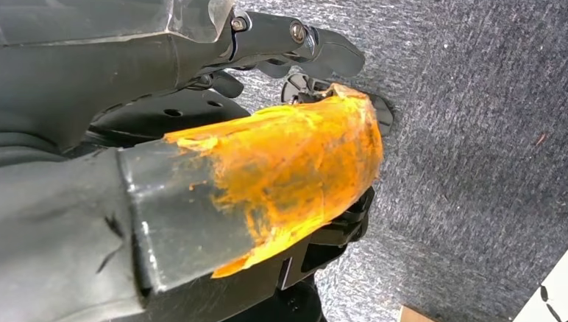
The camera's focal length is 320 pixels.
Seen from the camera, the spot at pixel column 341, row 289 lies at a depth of 75.3 cm.
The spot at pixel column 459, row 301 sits 63.0 cm from the camera.
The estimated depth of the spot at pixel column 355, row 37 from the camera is 57.0 cm.
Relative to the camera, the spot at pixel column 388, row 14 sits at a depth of 53.6 cm.
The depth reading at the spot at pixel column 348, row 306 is 75.9 cm.
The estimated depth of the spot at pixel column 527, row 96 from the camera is 48.6 cm.
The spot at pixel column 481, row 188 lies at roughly 55.2 cm from the camera.
